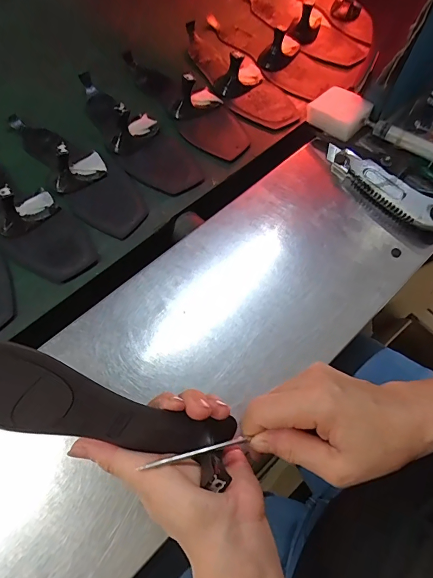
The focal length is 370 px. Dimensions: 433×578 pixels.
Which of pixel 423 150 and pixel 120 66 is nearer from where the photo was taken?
pixel 423 150

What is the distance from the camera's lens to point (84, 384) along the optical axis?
0.714 ft

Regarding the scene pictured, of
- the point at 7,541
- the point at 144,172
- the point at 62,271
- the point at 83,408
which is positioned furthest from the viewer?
the point at 144,172

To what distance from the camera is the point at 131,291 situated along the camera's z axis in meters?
0.370

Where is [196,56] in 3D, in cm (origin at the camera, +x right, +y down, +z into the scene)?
(-3.1, -35.4, 55.9)

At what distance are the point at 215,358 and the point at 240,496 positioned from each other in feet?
0.420

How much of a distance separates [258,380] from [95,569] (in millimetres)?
190

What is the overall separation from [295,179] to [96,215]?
240mm

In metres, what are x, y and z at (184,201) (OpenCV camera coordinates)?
(-0.039, -0.104, 0.440)

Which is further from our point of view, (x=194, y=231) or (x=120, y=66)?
(x=120, y=66)

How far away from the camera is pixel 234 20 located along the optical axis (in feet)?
1.987

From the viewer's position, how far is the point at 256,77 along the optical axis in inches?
20.96

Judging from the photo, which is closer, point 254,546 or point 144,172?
point 254,546

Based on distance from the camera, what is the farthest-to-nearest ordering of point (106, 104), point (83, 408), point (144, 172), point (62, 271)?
1. point (106, 104)
2. point (144, 172)
3. point (62, 271)
4. point (83, 408)

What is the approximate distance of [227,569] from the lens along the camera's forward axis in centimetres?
21.1

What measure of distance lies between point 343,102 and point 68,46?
399mm

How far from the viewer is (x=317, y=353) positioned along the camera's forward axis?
0.350 m

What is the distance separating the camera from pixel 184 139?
0.483 m

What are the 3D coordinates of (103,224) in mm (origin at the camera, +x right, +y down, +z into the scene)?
(-130, -74, 424)

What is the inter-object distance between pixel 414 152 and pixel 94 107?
1.370 feet

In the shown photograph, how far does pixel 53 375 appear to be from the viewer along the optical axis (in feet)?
0.704

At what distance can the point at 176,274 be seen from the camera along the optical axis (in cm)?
38.0

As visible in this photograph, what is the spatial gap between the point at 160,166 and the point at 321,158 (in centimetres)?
20.8
